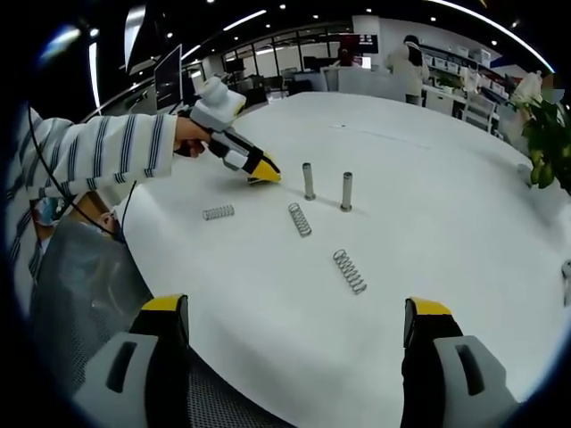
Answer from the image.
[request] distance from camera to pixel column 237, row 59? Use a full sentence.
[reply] In this image, the depth of pixel column 237, row 59 is roughly 3.595 m.
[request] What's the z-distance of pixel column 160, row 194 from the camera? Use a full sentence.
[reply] Pixel column 160, row 194 is at a depth of 0.383 m.
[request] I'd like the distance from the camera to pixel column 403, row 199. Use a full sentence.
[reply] The scene depth at pixel column 403, row 199 is 0.262 m.
